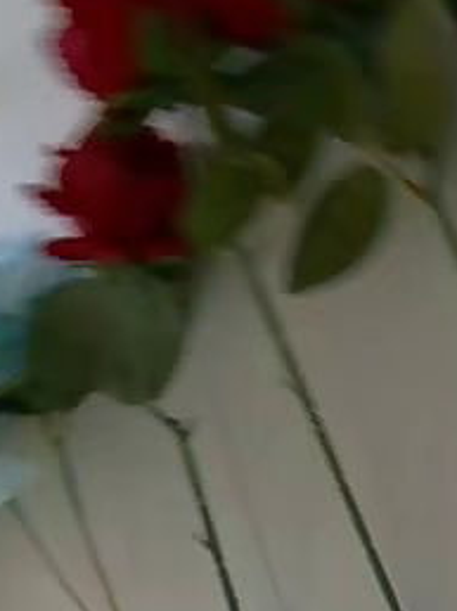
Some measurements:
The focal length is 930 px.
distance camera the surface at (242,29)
0.383 m, roughly.
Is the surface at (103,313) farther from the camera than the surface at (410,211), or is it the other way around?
The surface at (103,313), I'd say.
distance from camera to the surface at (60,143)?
The surface at (60,143) sits about 0.572 m away.
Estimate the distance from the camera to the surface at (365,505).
About 0.420 m from the camera.
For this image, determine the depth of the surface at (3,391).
Somewhere near 0.540 m.
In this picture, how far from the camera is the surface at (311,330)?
It's about 0.439 m away.
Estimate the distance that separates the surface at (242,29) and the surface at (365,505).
Straight line: 0.207 m.
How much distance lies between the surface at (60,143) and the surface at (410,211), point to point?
It comes to 0.252 m.
